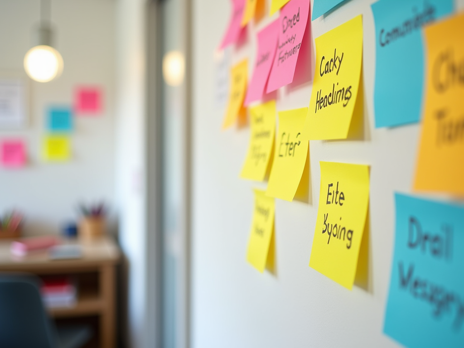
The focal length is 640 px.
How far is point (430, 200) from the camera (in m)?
0.46
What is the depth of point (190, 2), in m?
0.79
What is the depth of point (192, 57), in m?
0.78
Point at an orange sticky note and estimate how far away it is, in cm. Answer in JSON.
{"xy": [236, 94], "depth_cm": 65.1}
